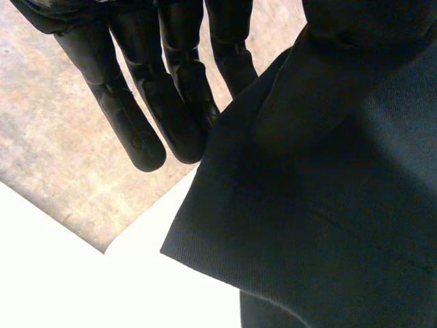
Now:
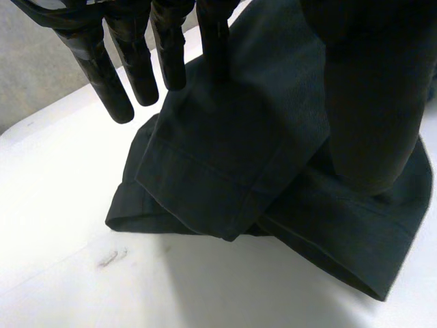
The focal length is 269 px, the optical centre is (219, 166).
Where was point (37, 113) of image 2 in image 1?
[129, 229]
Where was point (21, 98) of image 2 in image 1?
[115, 220]
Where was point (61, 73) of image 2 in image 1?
[143, 192]
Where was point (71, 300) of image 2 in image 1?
out of view
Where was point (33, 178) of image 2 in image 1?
[146, 304]
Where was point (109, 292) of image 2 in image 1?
out of view
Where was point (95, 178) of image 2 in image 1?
[203, 303]
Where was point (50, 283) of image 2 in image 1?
out of view
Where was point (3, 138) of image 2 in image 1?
[107, 258]
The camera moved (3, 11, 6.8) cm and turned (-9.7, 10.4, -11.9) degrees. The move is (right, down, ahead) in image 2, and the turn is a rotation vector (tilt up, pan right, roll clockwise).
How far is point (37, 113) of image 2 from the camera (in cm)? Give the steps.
Match in image 1: (129, 229)
Lens distortion: small
Without the rotation = (129, 229) rotated by (9.7, -10.4, 11.9) degrees = (66, 160)
Disparity in y = 160 - 113 = 47 px
Pixels from centre = 160 - 166 = -6 px
Depth = (focal length * move down - pixels from centre * move ahead) / disparity = (269 * 11 - (-6) * 6.8) / 47 = (2959 - (-40.8)) / 47 = 2999.8 / 47 = 63.8 cm
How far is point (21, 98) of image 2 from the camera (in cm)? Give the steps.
Match in image 1: (115, 220)
Lens distortion: small
Without the rotation = (115, 220) rotated by (9.7, -10.4, 11.9) degrees = (51, 147)
Disparity in y = 147 - 98 = 49 px
Pixels from centre = 147 - 166 = -19 px
Depth = (focal length * move down - pixels from centre * move ahead) / disparity = (269 * 11 - (-19) * 6.8) / 49 = (2959 - (-129.2)) / 49 = 3088.2 / 49 = 63.0 cm
